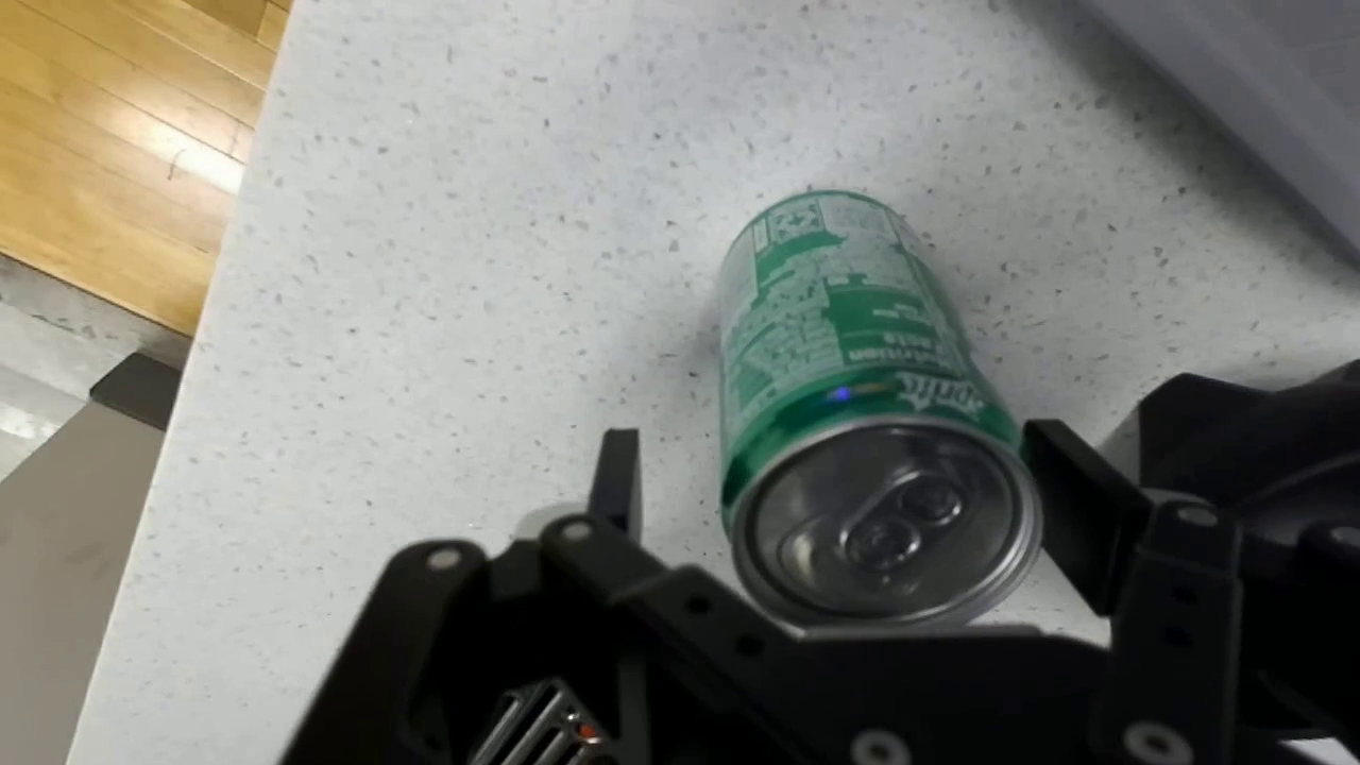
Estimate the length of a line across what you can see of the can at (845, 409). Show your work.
Actual span ~ 5.2 cm
Opposite edges: (720, 411), (1005, 408)
Span in the image = sqrt((1005 - 720)**2 + (411 - 408)**2) = 285 px
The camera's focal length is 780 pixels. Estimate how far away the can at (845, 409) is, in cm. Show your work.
Distance from the camera = focal length * actual span / span in the image = 780 * 5.2 / 285 = 14.2 cm
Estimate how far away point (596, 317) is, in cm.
23.3
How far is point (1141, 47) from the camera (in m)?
0.167
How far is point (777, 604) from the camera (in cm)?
14.4
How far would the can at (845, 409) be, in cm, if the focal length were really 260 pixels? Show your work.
Distance from the camera = focal length * actual span / span in the image = 260 * 5.2 / 285 = 4.7 cm
